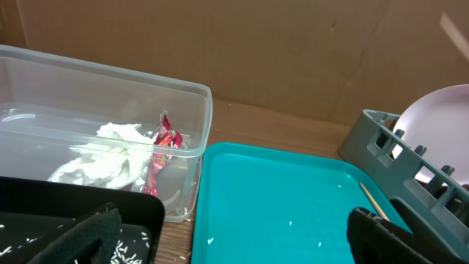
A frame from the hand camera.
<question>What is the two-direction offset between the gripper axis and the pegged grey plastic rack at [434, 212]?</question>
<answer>27.1 centimeters right / 16.6 centimeters down.</answer>
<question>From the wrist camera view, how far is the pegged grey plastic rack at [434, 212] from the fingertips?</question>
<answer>36.1 centimeters.</answer>
